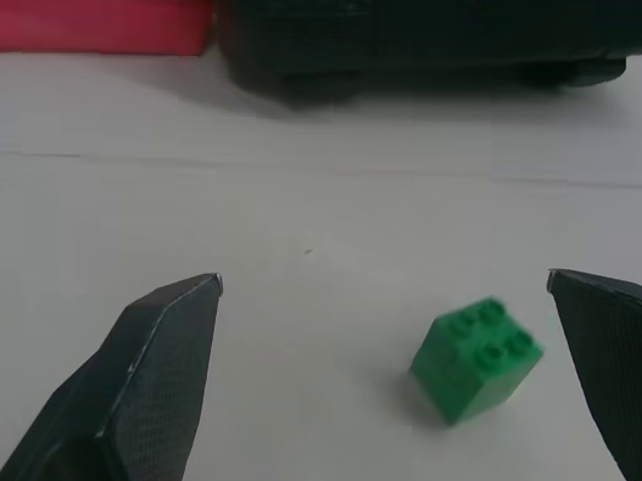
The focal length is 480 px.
At what distance from the camera does the spot at pixel column 180, row 466 appear, in mm?
Answer: ~74 millimeters
Find out if the green cube at column 476, row 358 is farther than 240 millimeters from the camera
True or false?
Answer: false
What's the depth to the spot at pixel column 172, row 311, in mm?
Answer: ~75 millimeters
how far the green cube at column 476, row 358 from the spot at pixel column 448, row 361
Use mm.
Answer: ~11 millimeters
Depth difference? the spot at pixel column 498, row 372 vs. the spot at pixel column 581, row 329. Use mm.
Answer: ~63 millimeters
If you measured straight from the spot at pixel column 151, row 370 to the spot at pixel column 180, row 466 with a ruler, what would you get, in mm?
Answer: ~19 millimeters
How much deeper does the spot at pixel column 374, row 374 sit in the image than the spot at pixel column 151, row 370, in mm?
Answer: ~113 millimeters
